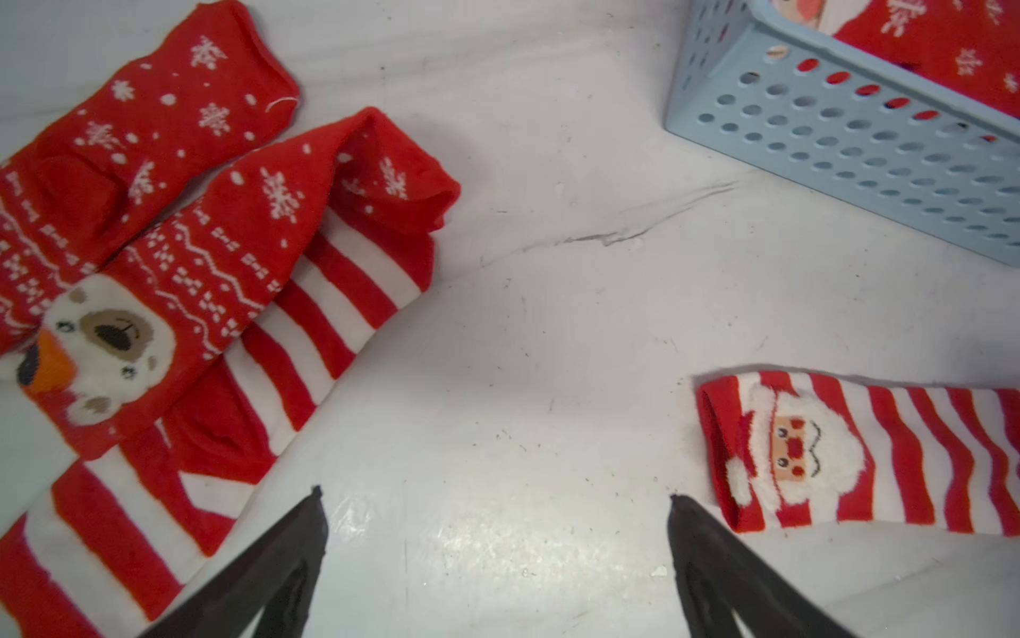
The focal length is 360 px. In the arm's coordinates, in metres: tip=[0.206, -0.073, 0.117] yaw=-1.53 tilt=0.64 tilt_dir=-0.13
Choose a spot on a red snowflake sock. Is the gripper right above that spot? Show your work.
Red snowflake sock: pixel (133, 333)
Spot straight below the gripper: (478, 445)
Gap right in the image: about -0.172 m
Gap up in the image: about 0.054 m
Image right, in the arm's axes = (cos(yaw), sin(yaw)) = (cos(-1.53), sin(-1.53)) = (0.041, -0.999)
Image up, in the arm's axes = (-sin(yaw), cos(yaw)) = (0.999, 0.041)
Move = gap right * image right + gap up * image up = -0.172 * (0.041, -0.999) + 0.054 * (0.999, 0.041) = (0.047, 0.174) m
Target = tip + move = (0.206, -0.073) + (0.047, 0.174) = (0.253, 0.101) m
Length of the move = sqrt(0.047^2 + 0.174^2) = 0.180 m
Lined up (within 0.02 m)? 0.180 >= 0.02, so no
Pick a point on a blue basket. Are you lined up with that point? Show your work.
Blue basket: pixel (781, 96)
Spot straight below the gripper: (478, 445)
Gap right in the image: about 0.141 m
Gap up in the image: about 0.159 m
Image right, in the arm's axes = (cos(yaw), sin(yaw)) = (cos(-1.53), sin(-1.53)) = (0.041, -0.999)
Image up, in the arm's axes = (-sin(yaw), cos(yaw)) = (0.999, 0.041)
Move = gap right * image right + gap up * image up = 0.141 * (0.041, -0.999) + 0.159 * (0.999, 0.041) = (0.165, -0.134) m
Target = tip + move = (0.206, -0.073) + (0.165, -0.134) = (0.371, -0.207) m
Length of the move = sqrt(0.165^2 + (-0.134)^2) = 0.213 m
Lined up (within 0.02 m)? 0.213 >= 0.02, so no
